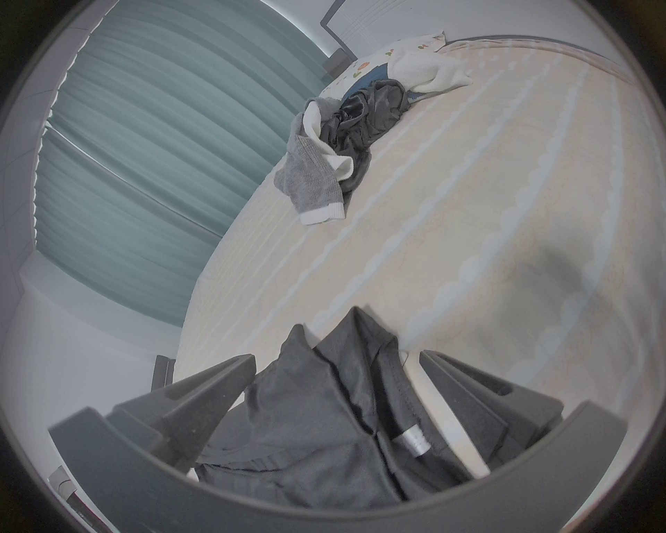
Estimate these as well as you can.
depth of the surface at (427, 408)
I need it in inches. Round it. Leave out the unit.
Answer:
4
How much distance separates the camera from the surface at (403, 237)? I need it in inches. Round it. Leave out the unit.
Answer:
7
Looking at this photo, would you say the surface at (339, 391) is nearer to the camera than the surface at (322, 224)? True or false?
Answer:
True.
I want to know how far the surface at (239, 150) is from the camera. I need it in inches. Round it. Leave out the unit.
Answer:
44
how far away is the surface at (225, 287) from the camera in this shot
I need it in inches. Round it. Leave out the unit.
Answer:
21
